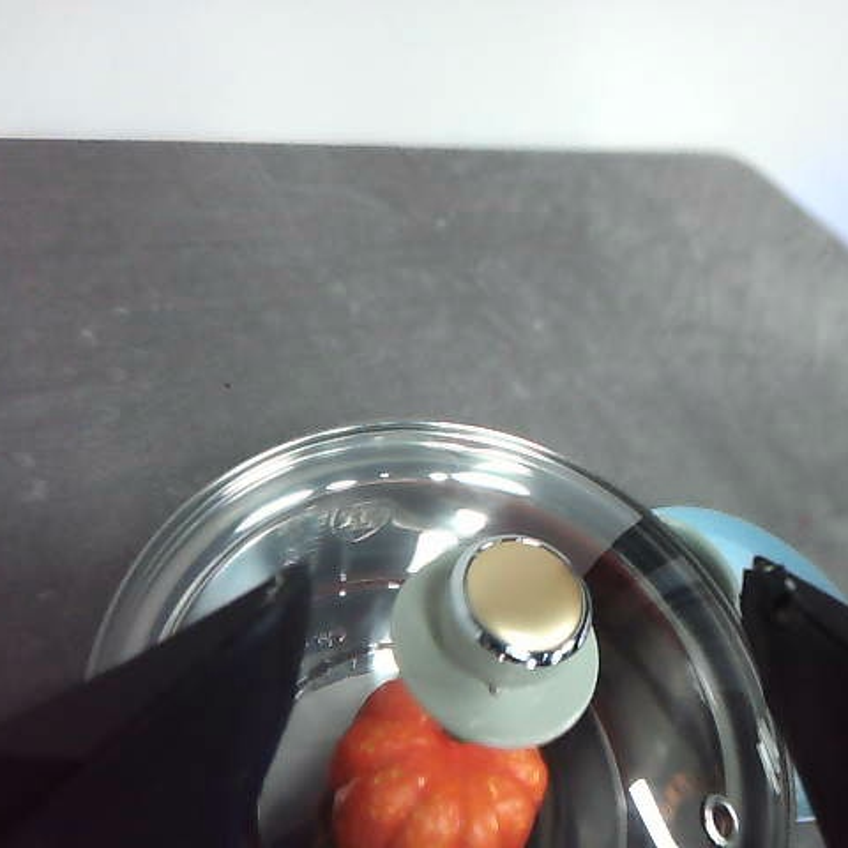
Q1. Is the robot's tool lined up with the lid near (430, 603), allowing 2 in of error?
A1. no

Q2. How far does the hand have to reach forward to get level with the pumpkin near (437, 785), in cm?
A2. 10.5 cm.

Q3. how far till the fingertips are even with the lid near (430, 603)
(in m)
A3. About 0.099 m, forward only.

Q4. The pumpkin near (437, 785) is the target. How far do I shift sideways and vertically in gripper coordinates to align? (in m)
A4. The gripper should go 0.032 m left and 0.145 m down.

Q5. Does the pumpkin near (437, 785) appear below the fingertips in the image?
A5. Yes.

